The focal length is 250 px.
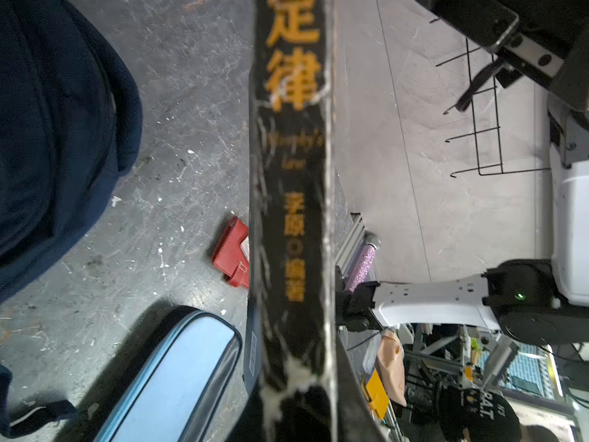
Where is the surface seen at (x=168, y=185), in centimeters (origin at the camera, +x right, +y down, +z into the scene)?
(-16.2, -4.3, 32.7)

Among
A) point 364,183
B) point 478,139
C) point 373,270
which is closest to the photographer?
point 478,139

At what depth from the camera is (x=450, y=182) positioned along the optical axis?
0.605 m

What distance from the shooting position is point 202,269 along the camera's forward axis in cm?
35.6

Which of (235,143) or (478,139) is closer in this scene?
(235,143)

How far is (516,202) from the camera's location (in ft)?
1.796

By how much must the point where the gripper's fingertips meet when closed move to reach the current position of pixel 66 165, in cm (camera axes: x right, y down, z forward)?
(-18.2, -8.8, 10.5)

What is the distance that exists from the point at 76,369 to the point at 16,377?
3.8 cm

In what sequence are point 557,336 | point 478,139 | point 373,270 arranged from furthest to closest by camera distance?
point 373,270, point 478,139, point 557,336

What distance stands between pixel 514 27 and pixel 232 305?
0.416 m

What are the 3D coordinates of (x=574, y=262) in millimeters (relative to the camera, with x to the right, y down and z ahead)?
(296, 41, 247)

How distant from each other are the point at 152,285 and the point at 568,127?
1.496 ft

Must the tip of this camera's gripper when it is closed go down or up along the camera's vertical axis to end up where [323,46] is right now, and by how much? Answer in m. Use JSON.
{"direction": "up", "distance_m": 0.078}

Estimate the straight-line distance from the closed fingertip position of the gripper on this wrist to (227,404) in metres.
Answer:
0.360

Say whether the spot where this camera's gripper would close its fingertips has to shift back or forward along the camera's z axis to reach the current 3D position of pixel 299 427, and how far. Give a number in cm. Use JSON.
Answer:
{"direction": "back", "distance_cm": 4.7}

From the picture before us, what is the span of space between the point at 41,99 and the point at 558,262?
1.691 ft

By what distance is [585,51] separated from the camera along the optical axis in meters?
0.113

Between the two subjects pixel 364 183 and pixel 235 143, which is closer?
pixel 235 143

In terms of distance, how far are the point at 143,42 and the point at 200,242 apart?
24.8 centimetres

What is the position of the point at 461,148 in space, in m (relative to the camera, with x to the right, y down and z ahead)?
(0.394, -0.160, 0.558)

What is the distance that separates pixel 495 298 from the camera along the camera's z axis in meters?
0.324

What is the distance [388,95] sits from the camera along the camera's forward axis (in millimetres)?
588

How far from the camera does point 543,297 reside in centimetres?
28.7

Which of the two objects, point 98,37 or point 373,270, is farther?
point 373,270

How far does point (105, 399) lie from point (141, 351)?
0.150ft

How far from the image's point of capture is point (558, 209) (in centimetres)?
24.7

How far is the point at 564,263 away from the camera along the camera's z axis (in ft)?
0.843
